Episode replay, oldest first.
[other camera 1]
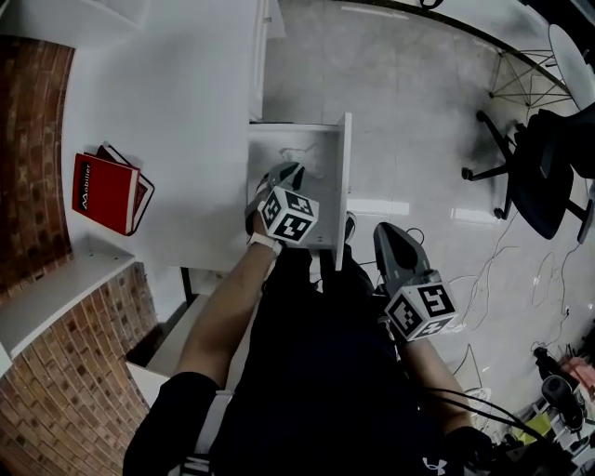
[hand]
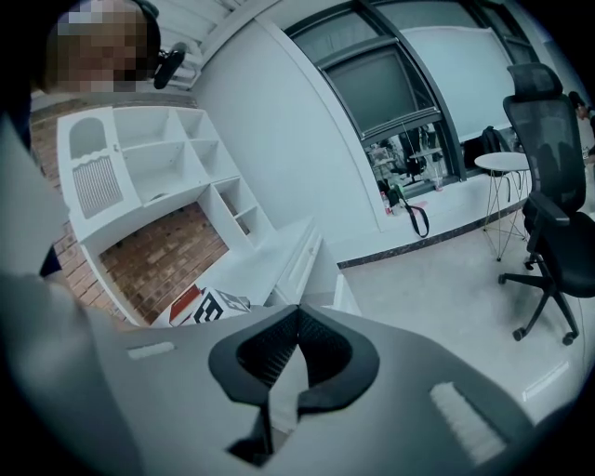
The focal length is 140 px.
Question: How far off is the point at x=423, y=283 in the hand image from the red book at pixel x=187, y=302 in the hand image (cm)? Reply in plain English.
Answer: Roughly 138.3 centimetres in a straight line.

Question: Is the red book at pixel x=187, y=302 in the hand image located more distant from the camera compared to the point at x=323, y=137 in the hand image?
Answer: no

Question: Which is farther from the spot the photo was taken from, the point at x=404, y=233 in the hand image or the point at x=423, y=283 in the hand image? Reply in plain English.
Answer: My answer is the point at x=404, y=233 in the hand image.

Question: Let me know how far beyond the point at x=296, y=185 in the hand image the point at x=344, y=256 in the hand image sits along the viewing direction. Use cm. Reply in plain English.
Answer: Just about 21.5 centimetres.

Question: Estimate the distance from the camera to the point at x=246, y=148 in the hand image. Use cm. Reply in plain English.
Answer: I'd say 109.4 centimetres.

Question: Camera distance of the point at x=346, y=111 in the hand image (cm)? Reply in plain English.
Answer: Estimated at 94.6 centimetres.

